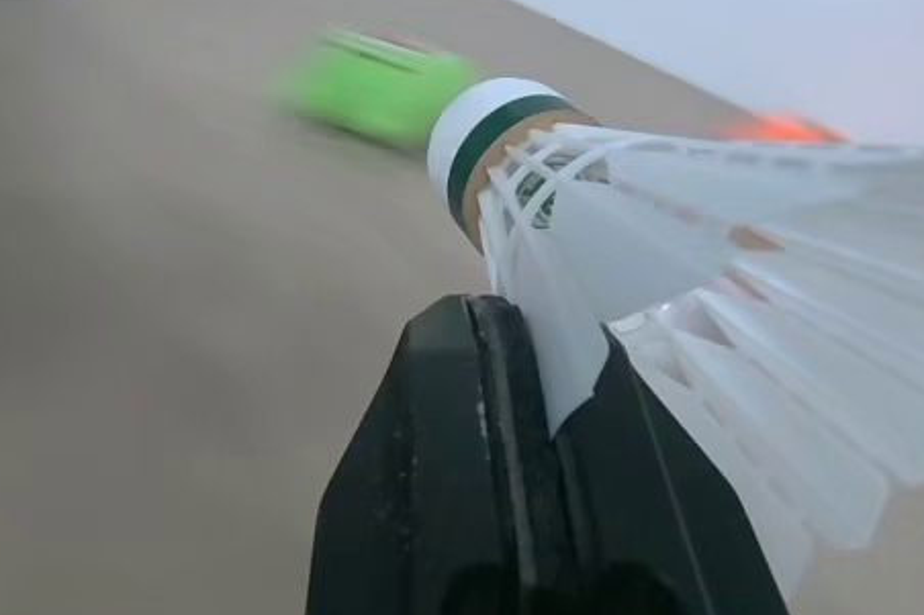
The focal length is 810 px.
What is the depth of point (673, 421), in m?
0.068
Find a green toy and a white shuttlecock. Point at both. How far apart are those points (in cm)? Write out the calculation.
Green toy: at (377, 88), depth ≈ 42.4 cm
White shuttlecock: at (818, 299), depth ≈ 11.5 cm
Difference across the image ≈ 12.3 cm
Depth difference = 42.4 - 11.5 = 30.9 cm
Distance = sqrt(difference across the image^2 + depth difference^2) = sqrt(12.3^2 + 30.9^2) = 33.3 cm
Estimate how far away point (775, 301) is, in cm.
11.8
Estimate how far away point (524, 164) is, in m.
0.106
